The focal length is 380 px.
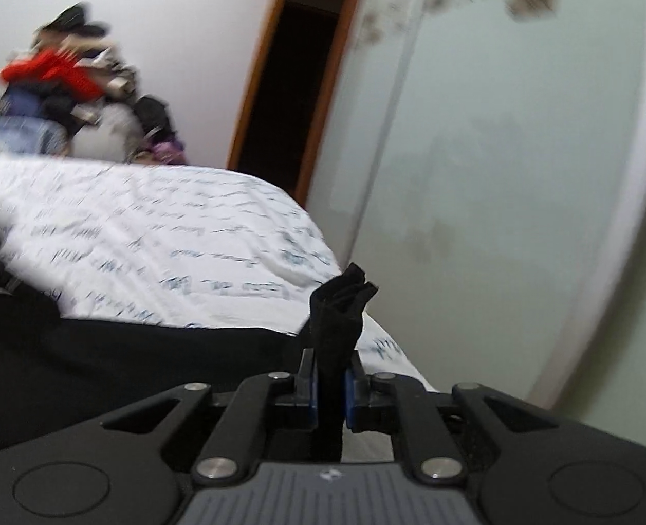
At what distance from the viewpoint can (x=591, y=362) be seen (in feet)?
1.12

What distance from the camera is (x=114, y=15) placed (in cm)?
204.1

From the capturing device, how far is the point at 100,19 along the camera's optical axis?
2015 mm

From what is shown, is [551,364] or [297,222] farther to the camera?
[297,222]

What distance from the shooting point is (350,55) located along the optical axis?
1547 mm

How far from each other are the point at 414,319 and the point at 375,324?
0.43 metres

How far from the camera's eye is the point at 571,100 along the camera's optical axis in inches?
15.30

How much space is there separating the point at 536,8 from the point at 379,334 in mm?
573

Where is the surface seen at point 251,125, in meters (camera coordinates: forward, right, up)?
(2.997, -0.599, 1.141)

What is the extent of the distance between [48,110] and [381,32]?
5.992 ft

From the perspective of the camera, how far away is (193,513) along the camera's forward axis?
44mm

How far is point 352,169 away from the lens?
1.22 m

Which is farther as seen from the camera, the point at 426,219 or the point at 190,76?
the point at 190,76

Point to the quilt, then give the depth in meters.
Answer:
(162, 227), 0.419 meters

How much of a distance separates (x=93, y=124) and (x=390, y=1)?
1.82m

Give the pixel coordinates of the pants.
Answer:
[342, 299]

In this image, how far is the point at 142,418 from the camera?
0.07 m

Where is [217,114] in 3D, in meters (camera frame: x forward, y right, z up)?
(2.620, -0.794, 1.103)

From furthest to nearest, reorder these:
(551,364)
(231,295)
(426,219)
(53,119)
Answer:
(53,119) → (426,219) → (551,364) → (231,295)
